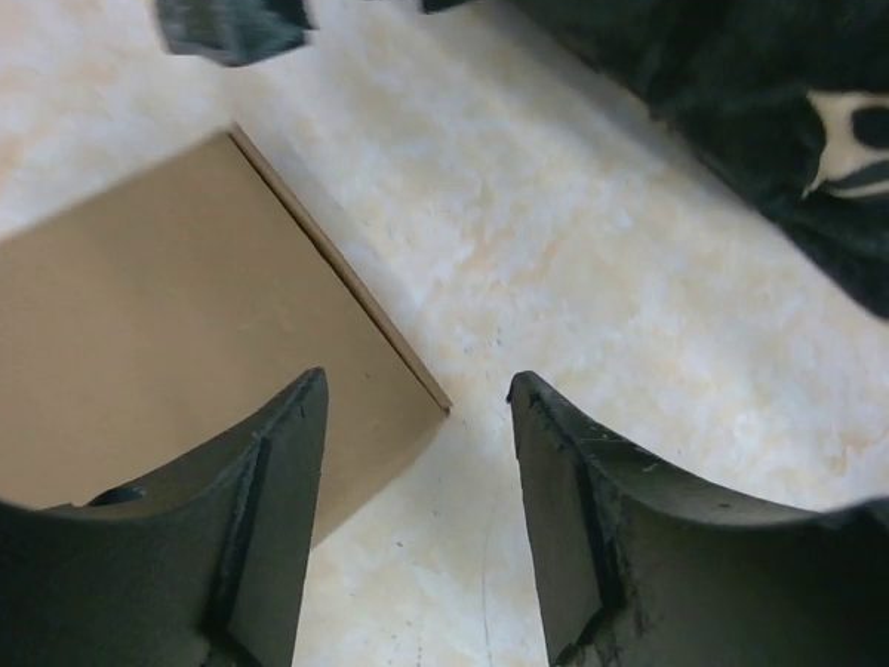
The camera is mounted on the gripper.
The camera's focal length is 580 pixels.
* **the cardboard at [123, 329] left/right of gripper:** left
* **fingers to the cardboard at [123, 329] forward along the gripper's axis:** 70 millimetres
